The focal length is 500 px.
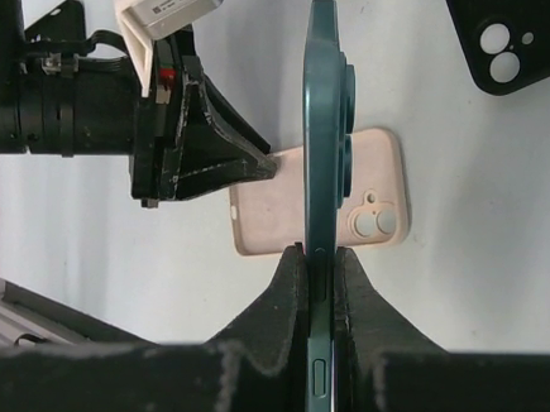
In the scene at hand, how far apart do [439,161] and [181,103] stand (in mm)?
151

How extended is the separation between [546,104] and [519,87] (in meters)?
0.02

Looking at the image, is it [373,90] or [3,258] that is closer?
[373,90]

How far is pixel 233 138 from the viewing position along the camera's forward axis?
0.32 meters

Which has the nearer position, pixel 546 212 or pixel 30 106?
pixel 546 212

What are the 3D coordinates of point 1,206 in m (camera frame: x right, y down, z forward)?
(-0.390, 0.000, 0.751)

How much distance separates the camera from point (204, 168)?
1.097 ft

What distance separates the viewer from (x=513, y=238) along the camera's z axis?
0.845 ft

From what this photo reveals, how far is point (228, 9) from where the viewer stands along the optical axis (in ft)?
1.34

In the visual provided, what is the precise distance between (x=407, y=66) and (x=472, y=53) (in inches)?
1.69

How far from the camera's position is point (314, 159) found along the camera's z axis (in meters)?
0.11

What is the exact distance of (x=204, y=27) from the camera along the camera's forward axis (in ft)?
1.42

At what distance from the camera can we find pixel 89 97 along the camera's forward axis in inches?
10.86

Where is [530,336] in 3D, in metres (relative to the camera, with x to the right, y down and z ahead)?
(0.137, 0.071, 0.253)

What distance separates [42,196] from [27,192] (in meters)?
0.04

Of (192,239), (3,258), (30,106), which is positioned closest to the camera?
(30,106)

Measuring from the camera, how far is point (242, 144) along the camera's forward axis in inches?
12.99
